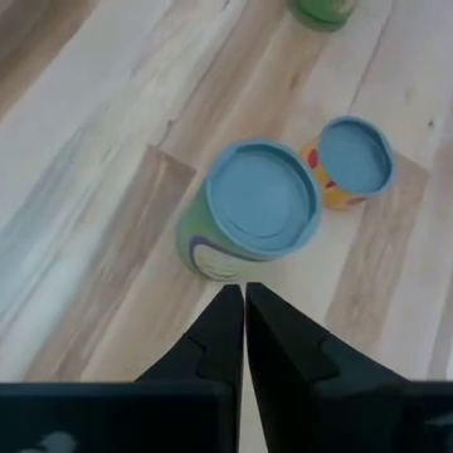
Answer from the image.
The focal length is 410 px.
(1) How far are the tips of the gripper jaws from the orange can at (347,156)? Measure in mm.
Solution: 232 mm
(2) Is the tall can at (253,214) on the gripper's line, within 30 mm?
Solution: yes
(3) Robot, how far forward along the approach axis is the tall can at (253,214) from your fingertips? Measure in mm.
Solution: 112 mm
